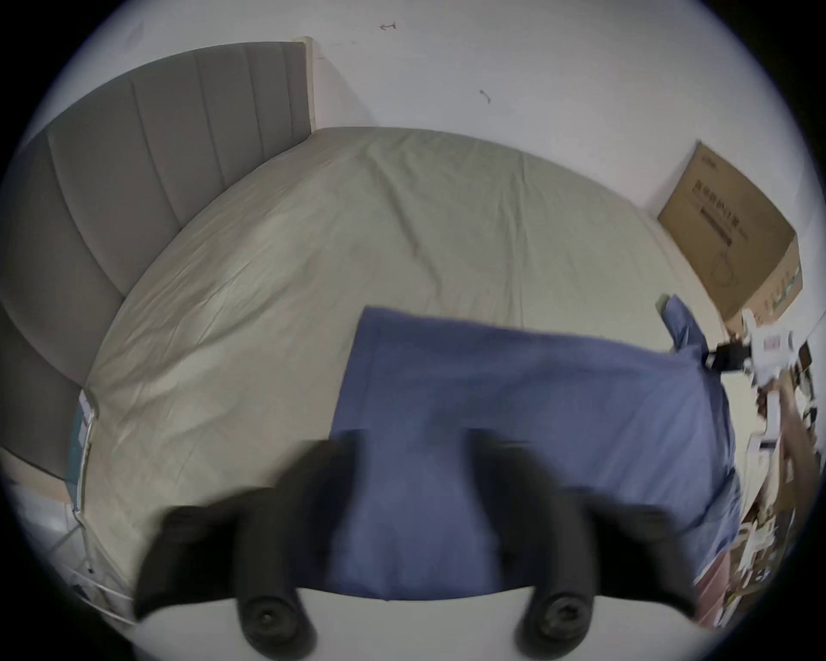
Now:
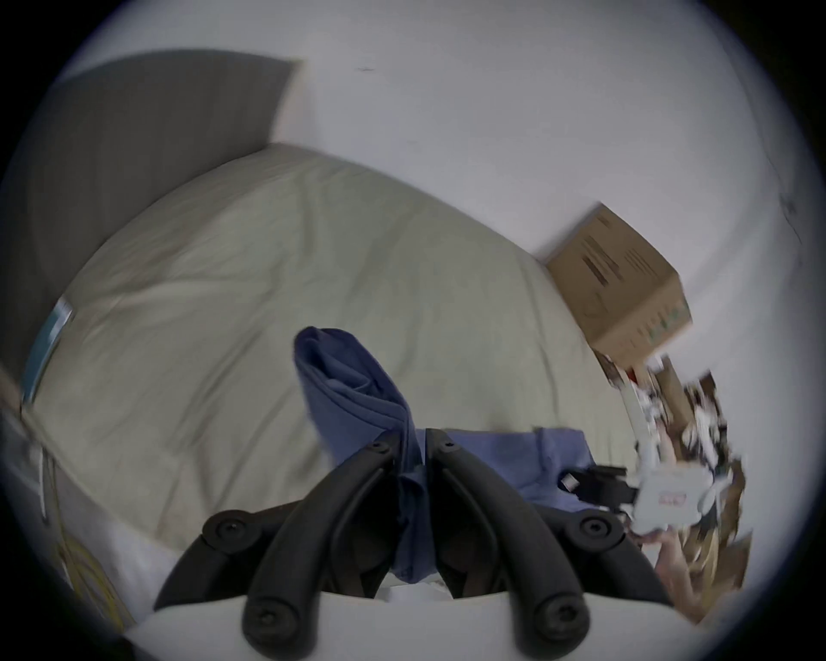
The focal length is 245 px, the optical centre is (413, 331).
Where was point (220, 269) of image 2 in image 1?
[269, 311]
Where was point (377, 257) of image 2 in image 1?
[513, 242]
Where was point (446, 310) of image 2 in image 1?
[619, 313]
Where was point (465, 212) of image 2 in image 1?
[565, 166]
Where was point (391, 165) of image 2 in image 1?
[466, 124]
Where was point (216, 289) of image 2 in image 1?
[267, 353]
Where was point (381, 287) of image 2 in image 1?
[538, 292]
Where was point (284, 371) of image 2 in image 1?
[424, 502]
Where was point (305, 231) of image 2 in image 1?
[395, 218]
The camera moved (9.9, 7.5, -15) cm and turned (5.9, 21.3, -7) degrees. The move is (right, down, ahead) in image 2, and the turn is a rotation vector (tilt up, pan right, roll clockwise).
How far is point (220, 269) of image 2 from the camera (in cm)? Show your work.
Same point in image 1: (269, 311)
Lens distortion: too large to triangulate
Depth ≈ 29.2 cm
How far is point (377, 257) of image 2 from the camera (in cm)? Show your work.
Same point in image 1: (513, 242)
Lens distortion: too large to triangulate
Depth ≈ 48.5 cm
